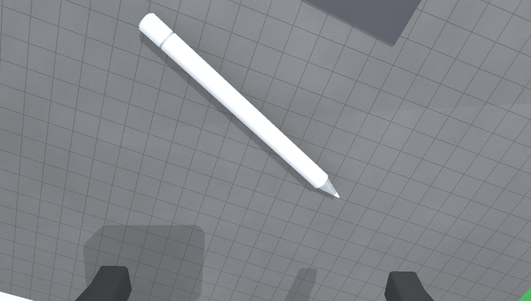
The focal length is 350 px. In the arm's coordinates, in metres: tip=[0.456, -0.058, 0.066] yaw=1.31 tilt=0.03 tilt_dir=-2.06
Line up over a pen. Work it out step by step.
Pen: pixel (233, 101)
Going straight down, the gripper lands at: (265, 181)
Error right in the image ≈ -0.015 m
Error up in the image ≈ 0.048 m
Image right, in the arm's axes = (cos(yaw), sin(yaw)) = (cos(1.31), sin(1.31)) = (0.258, 0.966)
Image up, in the arm's axes = (-sin(yaw), cos(yaw)) = (-0.966, 0.258)
Move = error right · image right + error up · image up = -0.015 · (0.258, 0.966) + 0.048 · (-0.966, 0.258) = (-0.050, -0.002) m
Goal = tip + move = (0.456, -0.058) + (-0.050, -0.002) = (0.406, -0.060) m
Distance to move = √((-0.050)² + (-0.002)²) = 0.050 m
Already lined up (within 0.02 m)? 0.050 ≥ 0.02, so no
